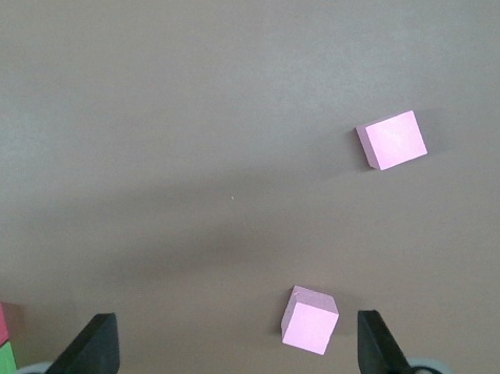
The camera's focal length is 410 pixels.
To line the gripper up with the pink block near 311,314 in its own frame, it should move 7.5 centimeters to the right and 17.7 centimeters down.
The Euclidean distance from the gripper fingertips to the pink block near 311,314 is 40.5 centimeters.
